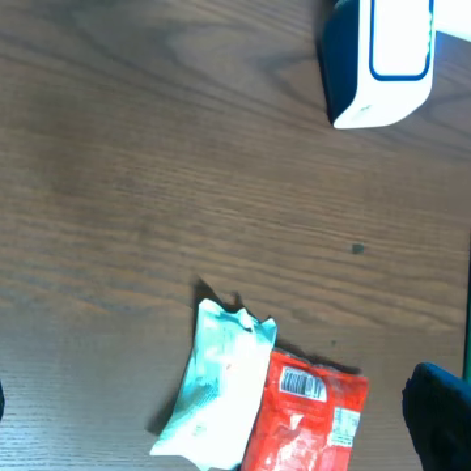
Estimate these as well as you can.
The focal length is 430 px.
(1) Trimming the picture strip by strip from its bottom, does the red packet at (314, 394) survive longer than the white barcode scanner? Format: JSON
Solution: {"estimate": "no"}
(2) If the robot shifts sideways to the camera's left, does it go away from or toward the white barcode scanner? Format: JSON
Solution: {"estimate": "away from"}
